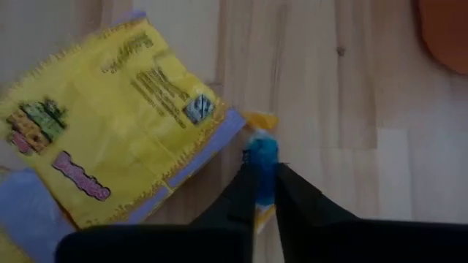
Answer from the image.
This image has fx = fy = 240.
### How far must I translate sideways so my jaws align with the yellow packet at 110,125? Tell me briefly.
Laterally, the yellow packet at 110,125 lies away from the gripper tips by 61 mm left.

